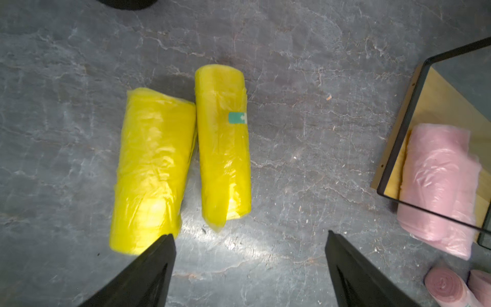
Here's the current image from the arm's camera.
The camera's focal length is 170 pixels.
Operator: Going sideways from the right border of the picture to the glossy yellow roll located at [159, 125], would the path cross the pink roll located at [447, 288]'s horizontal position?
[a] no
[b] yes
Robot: [b]
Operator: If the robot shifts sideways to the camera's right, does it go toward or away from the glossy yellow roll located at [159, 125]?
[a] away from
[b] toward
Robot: [a]
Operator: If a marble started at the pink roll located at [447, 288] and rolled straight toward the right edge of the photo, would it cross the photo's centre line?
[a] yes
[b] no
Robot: [b]
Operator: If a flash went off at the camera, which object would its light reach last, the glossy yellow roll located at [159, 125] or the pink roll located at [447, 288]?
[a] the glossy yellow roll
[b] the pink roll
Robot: [b]
